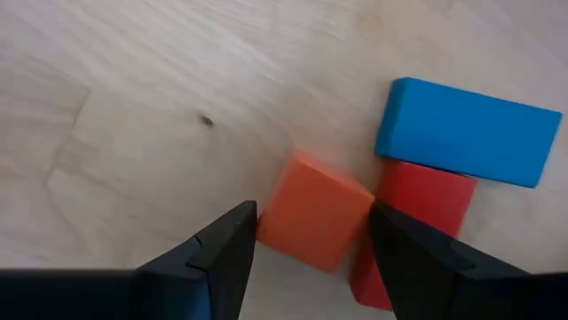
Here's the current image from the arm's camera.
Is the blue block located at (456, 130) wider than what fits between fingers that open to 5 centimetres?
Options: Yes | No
No

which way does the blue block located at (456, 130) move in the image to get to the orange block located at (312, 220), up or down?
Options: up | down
down

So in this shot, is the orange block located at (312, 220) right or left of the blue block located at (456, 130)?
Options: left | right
left

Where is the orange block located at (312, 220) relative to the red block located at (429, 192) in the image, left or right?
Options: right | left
left

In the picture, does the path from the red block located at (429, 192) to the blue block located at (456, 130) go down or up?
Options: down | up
up

